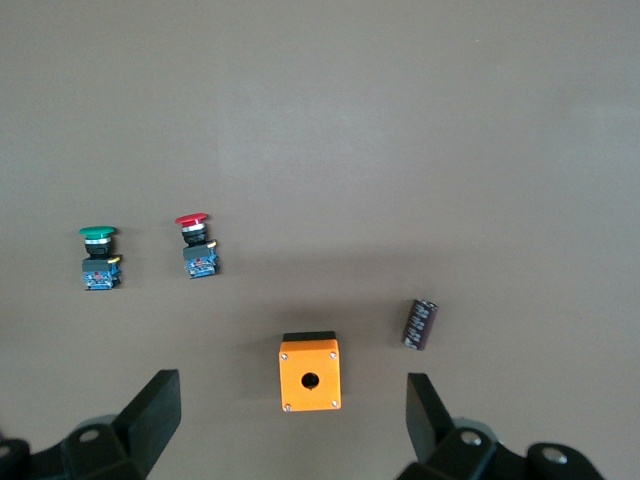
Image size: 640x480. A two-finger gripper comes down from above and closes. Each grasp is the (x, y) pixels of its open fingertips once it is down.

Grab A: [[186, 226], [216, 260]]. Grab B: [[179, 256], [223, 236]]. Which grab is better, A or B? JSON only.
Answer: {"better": "B", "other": "too_narrow"}

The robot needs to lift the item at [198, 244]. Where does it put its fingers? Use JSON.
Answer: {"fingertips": [[179, 247], [223, 239]]}

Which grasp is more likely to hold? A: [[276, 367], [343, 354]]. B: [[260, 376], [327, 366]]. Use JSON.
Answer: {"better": "A", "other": "finger_hits_object"}

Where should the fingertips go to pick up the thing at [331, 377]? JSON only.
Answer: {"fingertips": [[275, 370], [345, 367]]}

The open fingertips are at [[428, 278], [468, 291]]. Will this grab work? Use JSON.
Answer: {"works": false, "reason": "misses"}

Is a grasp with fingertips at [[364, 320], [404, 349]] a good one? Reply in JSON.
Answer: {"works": false, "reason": "slips"}

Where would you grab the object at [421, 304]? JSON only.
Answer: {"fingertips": [[408, 350], [423, 291]]}

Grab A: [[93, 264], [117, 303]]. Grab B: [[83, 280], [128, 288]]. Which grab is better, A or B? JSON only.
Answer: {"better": "B", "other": "finger_hits_object"}

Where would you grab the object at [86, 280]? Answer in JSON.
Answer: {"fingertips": [[83, 255], [129, 257]]}

